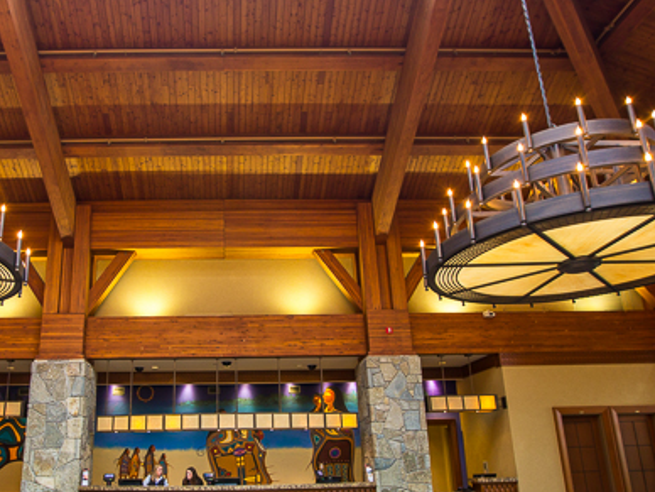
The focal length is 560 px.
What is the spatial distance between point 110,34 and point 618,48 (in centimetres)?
917

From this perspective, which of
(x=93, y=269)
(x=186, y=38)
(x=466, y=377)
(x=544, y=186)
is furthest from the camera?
(x=466, y=377)

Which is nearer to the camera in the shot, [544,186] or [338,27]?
[544,186]

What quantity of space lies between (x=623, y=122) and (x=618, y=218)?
982mm

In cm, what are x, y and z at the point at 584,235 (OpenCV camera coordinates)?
(278, -7, 698)

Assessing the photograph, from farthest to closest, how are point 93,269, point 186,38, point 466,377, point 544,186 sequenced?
point 466,377
point 93,269
point 186,38
point 544,186

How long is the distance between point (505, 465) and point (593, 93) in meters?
7.83

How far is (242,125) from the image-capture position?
12.2 meters

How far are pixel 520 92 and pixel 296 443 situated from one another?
923 centimetres

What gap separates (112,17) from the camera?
32.8 feet

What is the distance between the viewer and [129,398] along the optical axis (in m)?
13.1

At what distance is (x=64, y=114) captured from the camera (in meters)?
11.1

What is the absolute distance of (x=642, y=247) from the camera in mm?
7514

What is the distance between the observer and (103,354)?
11.7 meters

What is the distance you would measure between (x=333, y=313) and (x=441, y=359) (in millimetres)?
3029

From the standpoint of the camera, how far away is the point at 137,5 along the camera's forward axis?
9.94m

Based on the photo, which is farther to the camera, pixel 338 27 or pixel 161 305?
pixel 161 305

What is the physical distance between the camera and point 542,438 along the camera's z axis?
1325cm

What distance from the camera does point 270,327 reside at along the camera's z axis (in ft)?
41.1

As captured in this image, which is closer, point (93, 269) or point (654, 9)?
point (654, 9)

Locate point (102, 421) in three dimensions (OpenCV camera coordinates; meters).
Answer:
(-4.68, 3.65, 10.84)

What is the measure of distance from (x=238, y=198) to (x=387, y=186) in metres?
3.52

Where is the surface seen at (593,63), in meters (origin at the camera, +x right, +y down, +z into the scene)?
(4.25, -2.96, 10.66)
